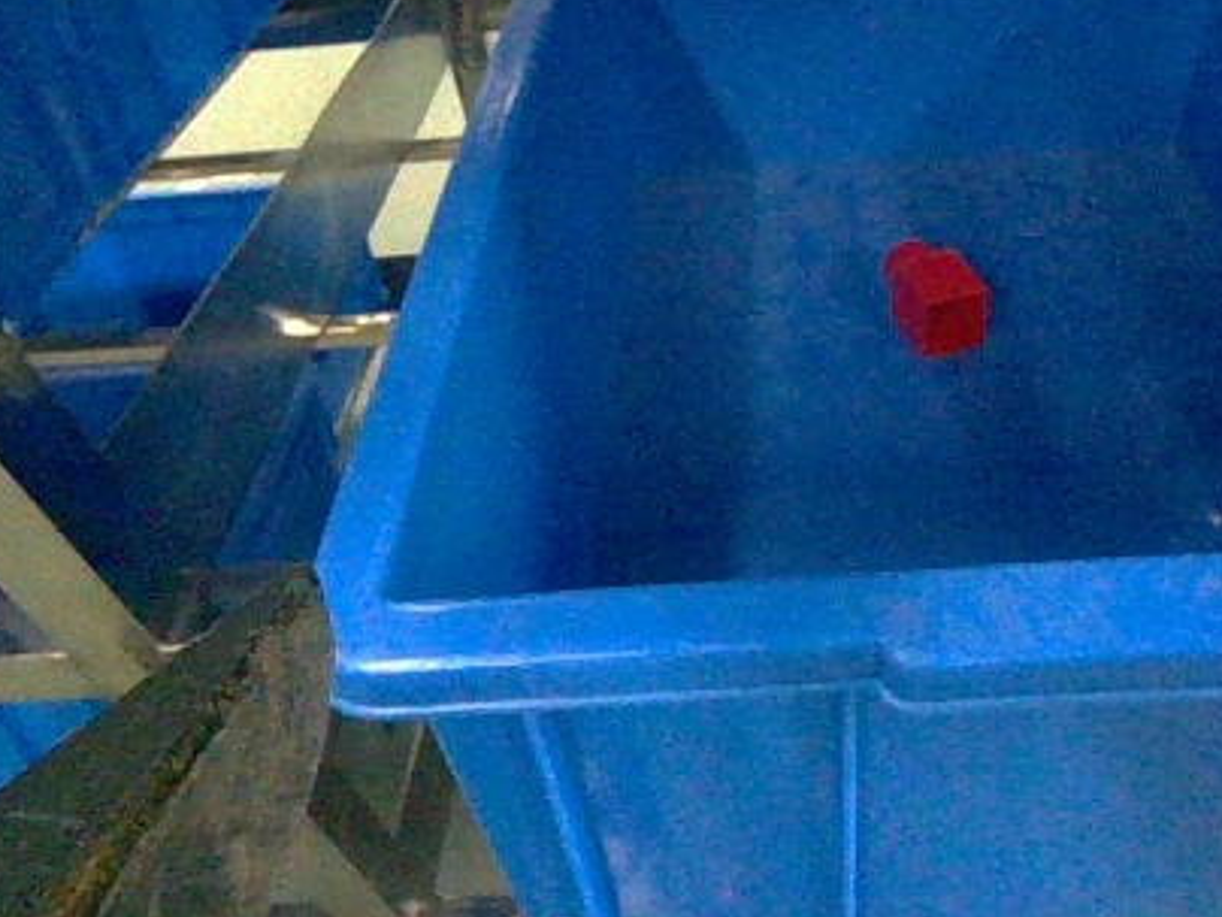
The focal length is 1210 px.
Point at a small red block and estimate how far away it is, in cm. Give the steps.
Position in the image: (936, 298)
Edges: (923, 240), (956, 356)
Apparent span = √((956 - 923)² + (356 - 240)²) = 121 px
Physical span ≈ 5.8 cm
Distance = focal length · physical span / apparent span = 1210 · 5.8 / 121 = 58.0 cm
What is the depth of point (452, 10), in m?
0.996
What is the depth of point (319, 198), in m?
0.701
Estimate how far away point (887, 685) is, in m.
0.229
